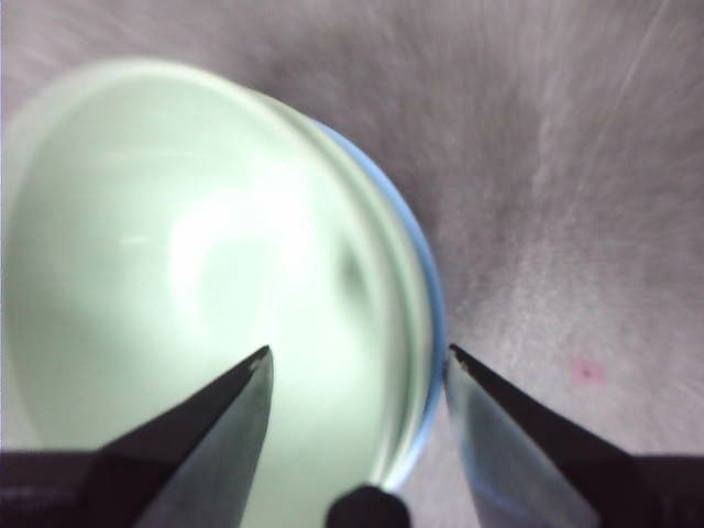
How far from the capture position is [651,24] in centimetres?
16.0

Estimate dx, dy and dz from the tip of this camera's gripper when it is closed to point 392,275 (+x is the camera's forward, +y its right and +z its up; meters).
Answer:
(0.011, 0.009, 0.022)

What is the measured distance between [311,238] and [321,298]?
0.024m

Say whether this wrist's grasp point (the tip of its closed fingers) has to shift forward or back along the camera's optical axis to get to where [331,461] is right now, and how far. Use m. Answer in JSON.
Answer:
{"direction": "forward", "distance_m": 0.034}

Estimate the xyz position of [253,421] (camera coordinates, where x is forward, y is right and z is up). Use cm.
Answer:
(11.1, -2.4, -3.6)

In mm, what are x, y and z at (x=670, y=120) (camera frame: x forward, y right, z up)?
(161, 100, 46)

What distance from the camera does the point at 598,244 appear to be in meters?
0.171

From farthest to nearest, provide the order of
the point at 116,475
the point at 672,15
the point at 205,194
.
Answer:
the point at 205,194
the point at 672,15
the point at 116,475

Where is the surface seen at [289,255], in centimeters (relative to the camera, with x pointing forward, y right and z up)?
(19.5, -2.8, 0.3)

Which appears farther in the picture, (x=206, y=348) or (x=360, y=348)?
(x=206, y=348)

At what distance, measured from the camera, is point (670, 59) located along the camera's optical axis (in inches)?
6.27

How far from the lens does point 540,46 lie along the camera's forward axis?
17.3 cm

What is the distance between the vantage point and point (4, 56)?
268 mm

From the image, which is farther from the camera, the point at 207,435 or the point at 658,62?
the point at 658,62

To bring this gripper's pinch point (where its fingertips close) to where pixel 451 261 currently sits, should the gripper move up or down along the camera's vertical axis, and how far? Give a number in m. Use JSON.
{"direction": "up", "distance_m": 0.026}

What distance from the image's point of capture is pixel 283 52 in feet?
0.681

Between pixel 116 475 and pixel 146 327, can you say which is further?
pixel 146 327

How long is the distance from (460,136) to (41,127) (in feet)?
0.475

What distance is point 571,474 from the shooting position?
0.073 meters

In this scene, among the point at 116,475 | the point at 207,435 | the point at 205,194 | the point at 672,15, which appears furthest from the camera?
the point at 205,194

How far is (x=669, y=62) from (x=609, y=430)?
0.124m

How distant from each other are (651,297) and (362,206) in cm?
10.3

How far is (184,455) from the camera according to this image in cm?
7.9

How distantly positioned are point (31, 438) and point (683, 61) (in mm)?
253

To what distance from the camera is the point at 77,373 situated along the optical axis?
0.189 m

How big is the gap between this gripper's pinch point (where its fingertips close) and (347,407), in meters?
0.050

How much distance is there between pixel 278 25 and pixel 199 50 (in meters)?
0.041
